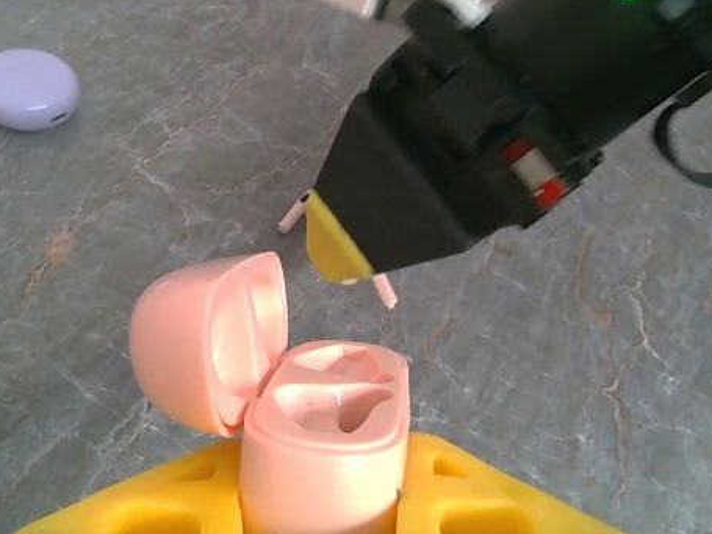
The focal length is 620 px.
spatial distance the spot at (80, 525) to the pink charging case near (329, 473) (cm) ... 2.7
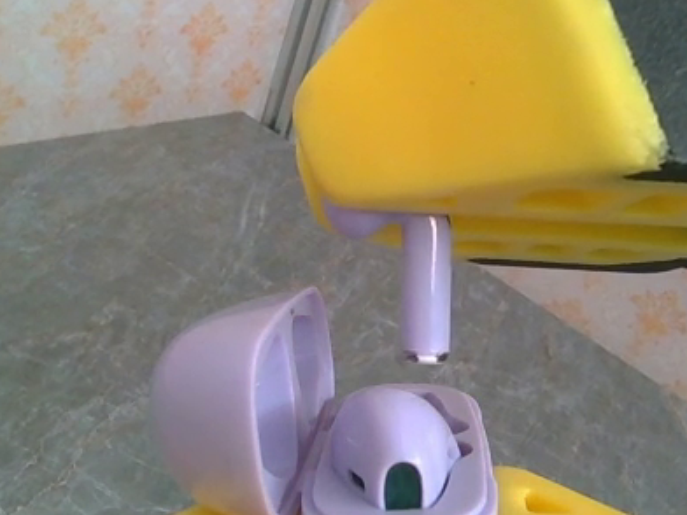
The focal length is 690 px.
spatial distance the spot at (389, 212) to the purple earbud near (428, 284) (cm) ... 1.0
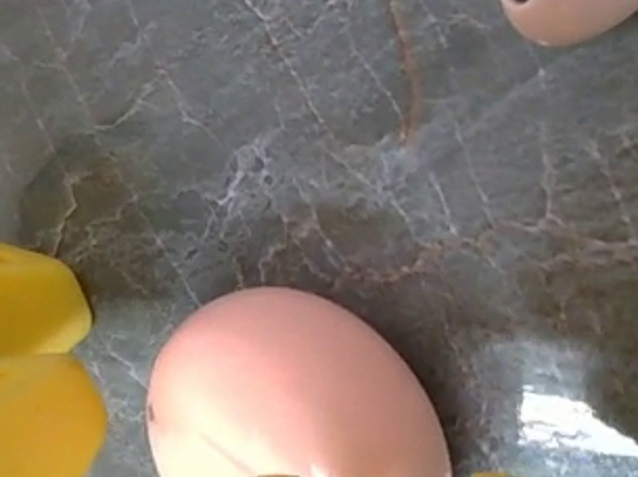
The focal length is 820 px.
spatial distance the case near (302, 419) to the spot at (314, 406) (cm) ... 0.2
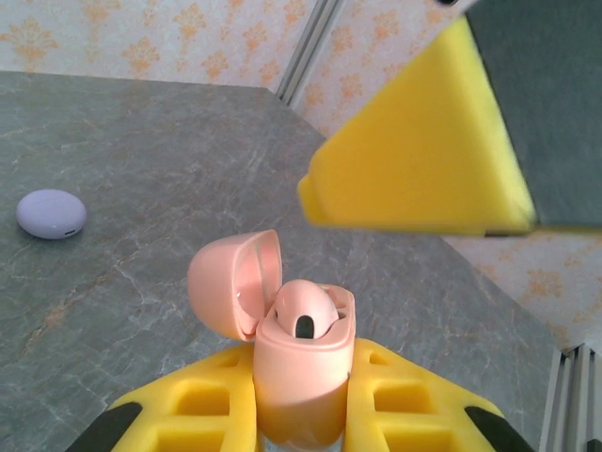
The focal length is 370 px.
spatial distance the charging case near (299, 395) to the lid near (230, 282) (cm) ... 2.4
